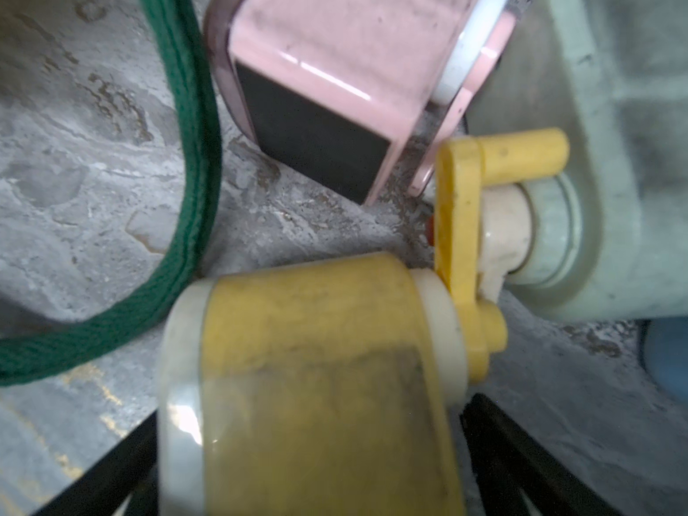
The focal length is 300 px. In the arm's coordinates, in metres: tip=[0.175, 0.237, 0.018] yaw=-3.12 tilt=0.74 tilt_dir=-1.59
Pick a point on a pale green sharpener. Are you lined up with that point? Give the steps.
Pale green sharpener: at (654, 168)
Where the gripper would land if it went straight down: (335, 416)
Error right in the picture ≈ 0.069 m
Error up in the picture ≈ 0.058 m
Picture right, in the arm's axes = (cos(yaw), sin(yaw)) = (cos(-3.12), sin(-3.12)) = (-1.000, -0.022)
Picture up, in the arm's axes = (-sin(yaw), cos(yaw)) = (0.022, -1.000)
Move = error right * picture right + error up * picture up = 0.069 * (-1.000, -0.022) + 0.058 * (0.022, -1.000) = (-0.068, -0.060) m
New position = tip + move = (0.175, 0.237) + (-0.068, -0.060) = (0.107, 0.177) m
Distance to move = sqrt((-0.068)^2 + (-0.060)^2) = 0.091 m
Lined up (within 0.02 m)? 0.091 >= 0.02, so no
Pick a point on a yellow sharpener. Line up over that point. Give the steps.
Yellow sharpener: at (309, 334)
Where the gripper would land if it went straight down: (335, 416)
Error right in the picture ≈ -0.007 m
Error up in the picture ≈ 0.023 m
Picture right, in the arm's axes = (cos(yaw), sin(yaw)) = (cos(-3.12), sin(-3.12)) = (-1.000, -0.022)
Picture up, in the arm's axes = (-sin(yaw), cos(yaw)) = (0.022, -1.000)
Move = error right * picture right + error up * picture up = -0.007 * (-1.000, -0.022) + 0.023 * (0.022, -1.000) = (0.008, -0.023) m
New position = tip + move = (0.175, 0.237) + (0.008, -0.023) = (0.183, 0.214) m
Distance to move = sqrt(0.008^2 + (-0.023)^2) = 0.024 m
Already lined up (within 0.02 m)? 0.024 >= 0.02, so no
